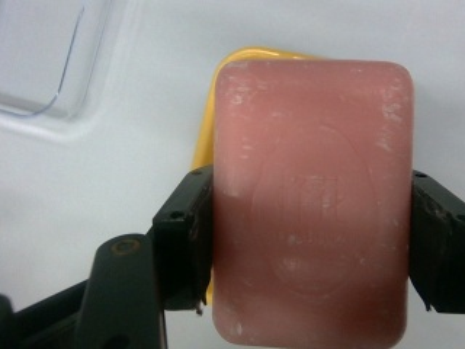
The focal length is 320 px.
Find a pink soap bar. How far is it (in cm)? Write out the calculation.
Pixel: (313, 150)
Edge pixels: (214, 205), (409, 205)
Apparent size = 409 - 214 = 195 px
Real size ~ 4.6 cm
Distance from the camera = focal length * real size / apparent size = 320 * 4.6 / 195 = 7.5 cm
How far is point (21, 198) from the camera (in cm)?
21.0
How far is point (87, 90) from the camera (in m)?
0.21
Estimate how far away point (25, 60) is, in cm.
21.3
